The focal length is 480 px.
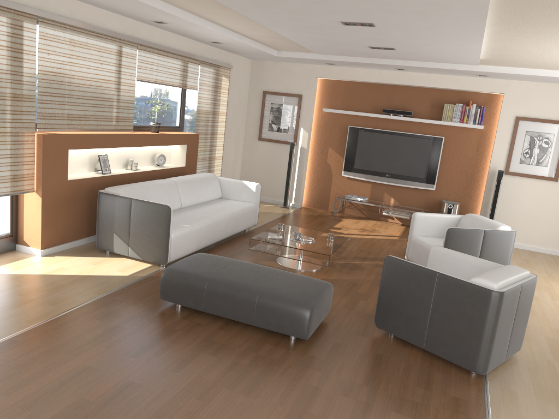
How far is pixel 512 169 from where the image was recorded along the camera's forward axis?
7421 mm

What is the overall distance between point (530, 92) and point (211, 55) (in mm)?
4808

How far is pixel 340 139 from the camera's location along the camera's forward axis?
28.1 ft

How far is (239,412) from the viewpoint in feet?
8.86

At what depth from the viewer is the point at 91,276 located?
443 cm

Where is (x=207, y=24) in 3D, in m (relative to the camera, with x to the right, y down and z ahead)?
(-0.83, -2.15, 5.62)

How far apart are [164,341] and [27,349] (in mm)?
857

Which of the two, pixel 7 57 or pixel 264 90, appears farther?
pixel 264 90

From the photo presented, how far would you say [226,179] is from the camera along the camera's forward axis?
684 cm

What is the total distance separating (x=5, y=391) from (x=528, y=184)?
723cm

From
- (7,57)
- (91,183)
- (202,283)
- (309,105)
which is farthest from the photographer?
(309,105)

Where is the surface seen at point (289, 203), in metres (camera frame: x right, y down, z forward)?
(0.18, -0.10, 8.79)

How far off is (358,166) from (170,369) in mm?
6015

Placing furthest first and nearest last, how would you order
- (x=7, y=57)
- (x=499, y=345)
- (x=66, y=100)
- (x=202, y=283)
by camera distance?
(x=66, y=100)
(x=7, y=57)
(x=202, y=283)
(x=499, y=345)

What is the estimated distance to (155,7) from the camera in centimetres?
469

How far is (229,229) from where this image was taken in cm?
595

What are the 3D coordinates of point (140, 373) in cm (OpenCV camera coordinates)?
(-85, 101, 296)

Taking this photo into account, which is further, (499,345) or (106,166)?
(106,166)

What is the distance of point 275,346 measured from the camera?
3.51m

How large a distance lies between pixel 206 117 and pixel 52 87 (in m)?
3.05

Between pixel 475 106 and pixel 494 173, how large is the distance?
1.08 m

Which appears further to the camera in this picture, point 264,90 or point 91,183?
point 264,90

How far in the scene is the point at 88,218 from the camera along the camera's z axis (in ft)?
17.5
